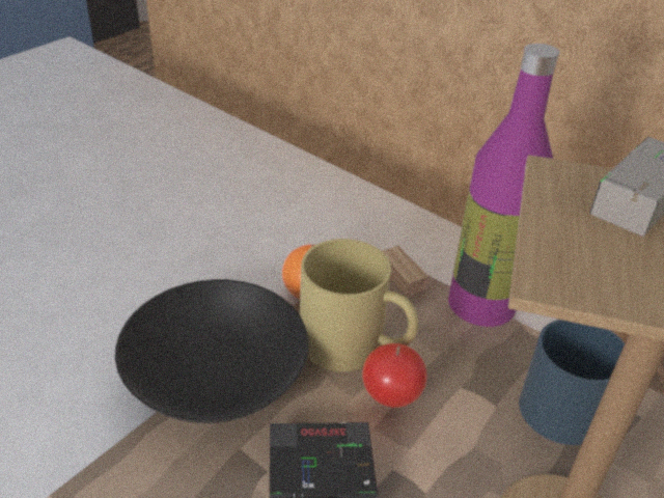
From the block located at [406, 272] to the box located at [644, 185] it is 425 millimeters.
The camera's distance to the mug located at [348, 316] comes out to 686 millimeters.
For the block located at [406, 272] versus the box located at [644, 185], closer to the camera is the box.
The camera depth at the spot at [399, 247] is 868 millimeters.
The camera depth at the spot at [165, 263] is 857 millimeters.
